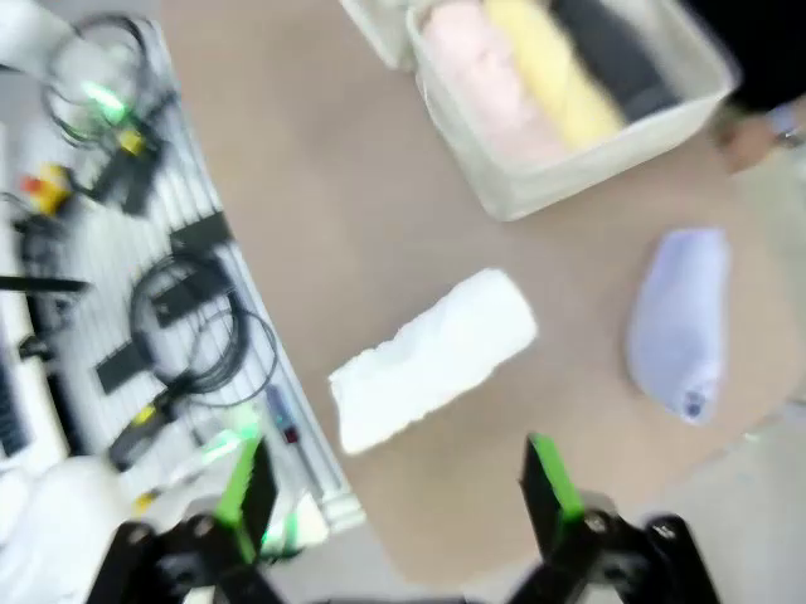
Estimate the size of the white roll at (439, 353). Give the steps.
Actual span ≈ 20.8 cm
Edge pixels: (340, 424), (522, 296)
Span in pixels = √((522 − 340)² + (424 − 296)²) = 223 px
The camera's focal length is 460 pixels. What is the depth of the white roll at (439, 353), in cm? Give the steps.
Distance = focal length × actual span ÷ span in pixels = 460 × 20.8 ÷ 223 = 42.9 cm
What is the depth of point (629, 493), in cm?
45.6
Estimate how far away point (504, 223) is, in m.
0.49
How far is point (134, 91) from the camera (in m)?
0.70
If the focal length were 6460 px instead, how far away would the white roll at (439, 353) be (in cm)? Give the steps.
Distance = focal length × actual span ÷ span in pixels = 6460 × 20.8 ÷ 223 = 602.5 cm
